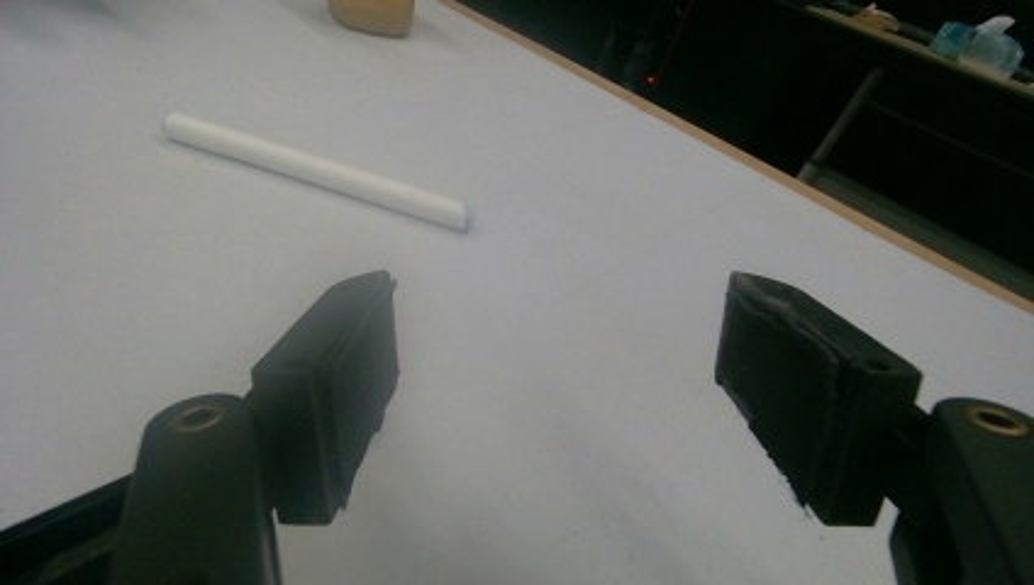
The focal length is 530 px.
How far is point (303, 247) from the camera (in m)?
0.210
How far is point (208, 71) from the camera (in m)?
0.304
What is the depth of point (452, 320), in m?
0.199
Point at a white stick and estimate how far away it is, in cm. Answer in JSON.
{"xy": [203, 135], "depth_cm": 23.8}
